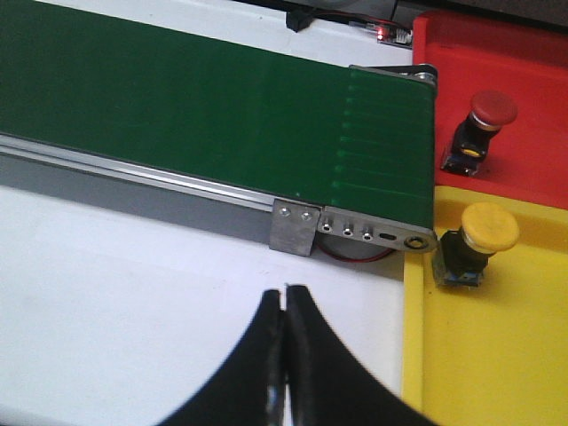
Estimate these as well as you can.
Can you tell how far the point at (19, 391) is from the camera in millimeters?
283
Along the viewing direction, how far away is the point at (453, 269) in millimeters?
326
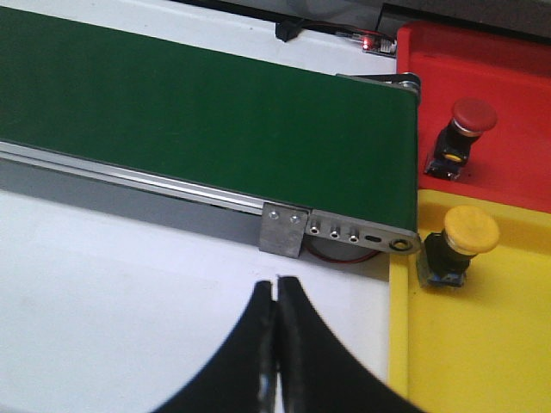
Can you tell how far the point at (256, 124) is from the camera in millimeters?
346
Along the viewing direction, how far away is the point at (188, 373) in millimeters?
298
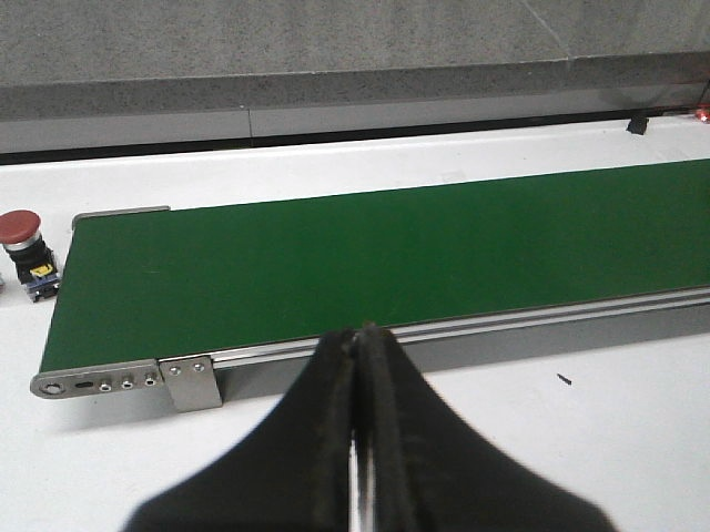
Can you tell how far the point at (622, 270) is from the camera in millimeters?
443
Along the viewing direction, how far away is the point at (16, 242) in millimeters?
440
